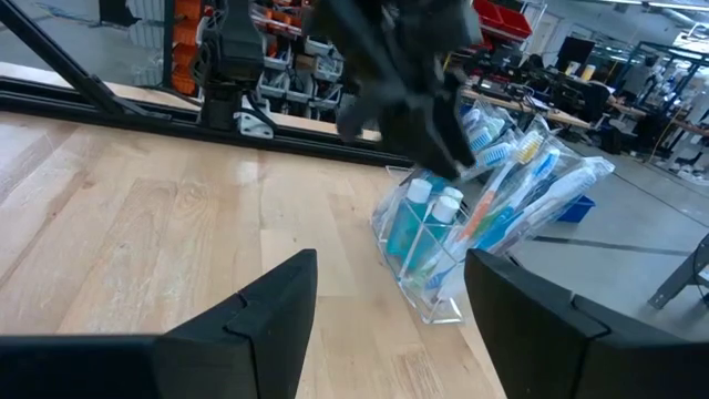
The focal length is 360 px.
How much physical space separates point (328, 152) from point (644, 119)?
6128 millimetres

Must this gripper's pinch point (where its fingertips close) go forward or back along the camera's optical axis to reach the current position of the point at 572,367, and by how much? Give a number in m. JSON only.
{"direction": "back", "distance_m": 0.048}

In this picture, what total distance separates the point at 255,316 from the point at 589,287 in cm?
259.7

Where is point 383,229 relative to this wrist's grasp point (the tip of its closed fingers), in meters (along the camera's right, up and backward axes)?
(0.024, -0.016, -0.334)

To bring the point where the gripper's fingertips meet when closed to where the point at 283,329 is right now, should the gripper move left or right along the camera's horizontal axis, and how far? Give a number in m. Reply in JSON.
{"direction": "left", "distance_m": 0.025}

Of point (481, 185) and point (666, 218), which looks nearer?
point (481, 185)

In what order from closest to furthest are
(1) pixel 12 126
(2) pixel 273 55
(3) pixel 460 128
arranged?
(3) pixel 460 128 → (1) pixel 12 126 → (2) pixel 273 55

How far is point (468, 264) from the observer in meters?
0.106

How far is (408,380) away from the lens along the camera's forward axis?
11.41 inches

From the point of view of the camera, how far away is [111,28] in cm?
376.9

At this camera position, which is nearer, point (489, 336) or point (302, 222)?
point (489, 336)

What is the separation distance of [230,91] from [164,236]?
26.7cm

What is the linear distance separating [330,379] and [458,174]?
196 millimetres

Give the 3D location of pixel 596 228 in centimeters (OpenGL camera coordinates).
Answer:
(202.2, -22.5, -298.7)

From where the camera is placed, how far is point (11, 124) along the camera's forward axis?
1.444 feet

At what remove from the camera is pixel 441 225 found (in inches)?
14.58

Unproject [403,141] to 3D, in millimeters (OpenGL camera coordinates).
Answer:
(41, 52, -305)

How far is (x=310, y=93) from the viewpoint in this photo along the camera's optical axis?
218.5 centimetres

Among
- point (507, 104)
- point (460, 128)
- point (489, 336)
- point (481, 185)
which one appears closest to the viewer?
point (489, 336)

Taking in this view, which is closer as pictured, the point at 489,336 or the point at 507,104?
the point at 489,336

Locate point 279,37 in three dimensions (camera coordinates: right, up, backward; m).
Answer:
(-0.431, 0.931, -2.016)

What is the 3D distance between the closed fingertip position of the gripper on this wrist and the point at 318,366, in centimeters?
20.5

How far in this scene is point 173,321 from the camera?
0.905 ft

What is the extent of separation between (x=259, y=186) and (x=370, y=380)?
0.289 meters

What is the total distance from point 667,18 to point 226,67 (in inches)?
246.95

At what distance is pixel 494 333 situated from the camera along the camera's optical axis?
0.087 m

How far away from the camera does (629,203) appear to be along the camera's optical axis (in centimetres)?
379.9
